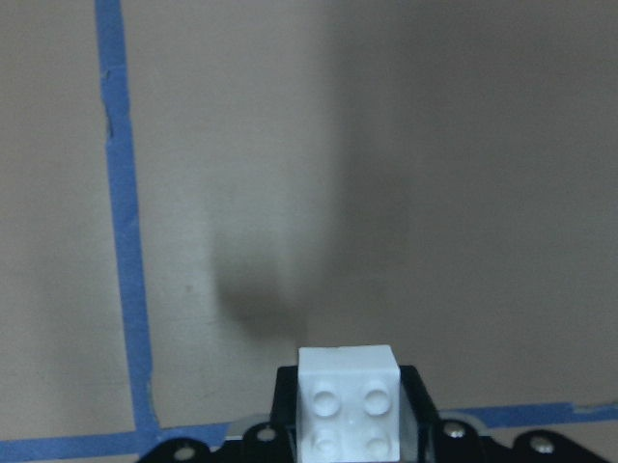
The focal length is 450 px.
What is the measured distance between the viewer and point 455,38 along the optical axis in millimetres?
171

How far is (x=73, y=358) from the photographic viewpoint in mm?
184

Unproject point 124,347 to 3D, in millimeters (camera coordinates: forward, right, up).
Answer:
(184, -77, -47)

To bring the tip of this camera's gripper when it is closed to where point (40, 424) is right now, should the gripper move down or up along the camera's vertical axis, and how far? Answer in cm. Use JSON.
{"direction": "down", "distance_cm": 2.3}

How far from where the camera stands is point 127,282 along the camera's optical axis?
7.10 inches

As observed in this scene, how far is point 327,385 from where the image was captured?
0.142 m

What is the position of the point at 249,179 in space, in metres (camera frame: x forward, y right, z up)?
(0.176, -0.024, 0.021)

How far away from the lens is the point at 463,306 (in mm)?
185

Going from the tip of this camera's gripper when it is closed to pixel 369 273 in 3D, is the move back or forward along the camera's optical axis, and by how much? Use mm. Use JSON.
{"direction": "forward", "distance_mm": 22}

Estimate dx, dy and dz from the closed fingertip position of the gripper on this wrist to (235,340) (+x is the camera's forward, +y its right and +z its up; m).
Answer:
(0.024, -0.044, 0.013)

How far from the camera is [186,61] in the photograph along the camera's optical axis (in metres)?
0.170

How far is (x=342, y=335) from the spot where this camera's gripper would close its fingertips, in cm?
2.9

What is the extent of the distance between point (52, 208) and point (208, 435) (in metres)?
0.113

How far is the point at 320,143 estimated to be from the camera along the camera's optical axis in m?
0.175

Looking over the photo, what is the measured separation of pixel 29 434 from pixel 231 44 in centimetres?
18.1

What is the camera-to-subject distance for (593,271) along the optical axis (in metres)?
0.185

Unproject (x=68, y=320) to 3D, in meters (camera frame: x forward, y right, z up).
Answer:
(0.182, -0.099, -0.036)

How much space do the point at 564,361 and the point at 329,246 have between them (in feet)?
0.366

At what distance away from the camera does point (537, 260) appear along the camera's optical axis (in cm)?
18.3

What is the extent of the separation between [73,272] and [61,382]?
4.7cm

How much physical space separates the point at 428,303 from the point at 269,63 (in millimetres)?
114

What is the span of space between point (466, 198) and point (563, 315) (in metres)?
0.065
